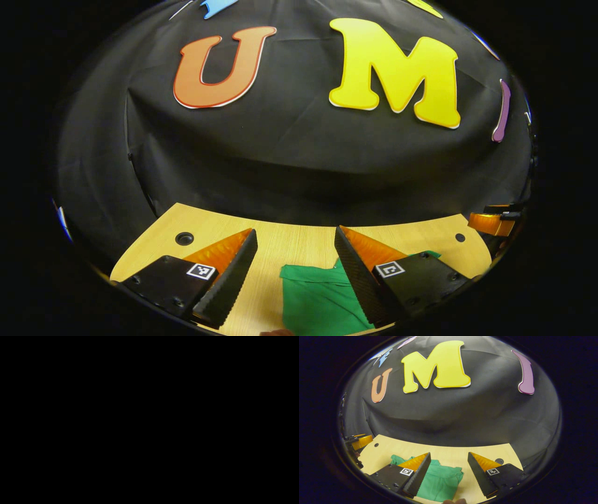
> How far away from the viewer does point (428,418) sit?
approx. 36.3 cm
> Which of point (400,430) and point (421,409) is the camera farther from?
point (400,430)
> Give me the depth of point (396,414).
approx. 38.3 cm
